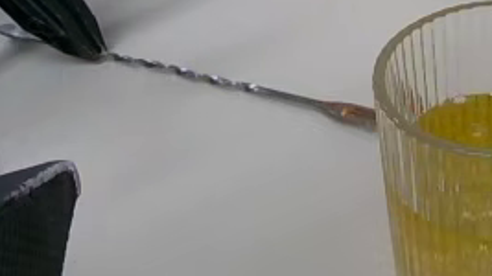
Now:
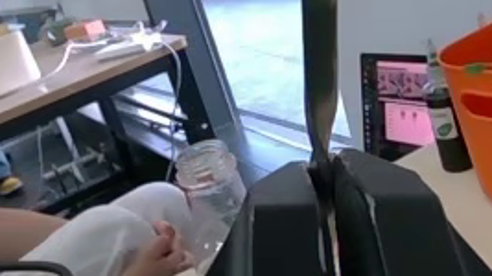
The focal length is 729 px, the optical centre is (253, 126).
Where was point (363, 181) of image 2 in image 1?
on the gripper
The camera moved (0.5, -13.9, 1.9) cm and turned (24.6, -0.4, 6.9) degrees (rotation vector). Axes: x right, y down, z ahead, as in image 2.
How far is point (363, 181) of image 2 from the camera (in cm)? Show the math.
Match in image 1: it moves with the camera, so can't triangulate
Depth by eye ≈ 8.1 cm
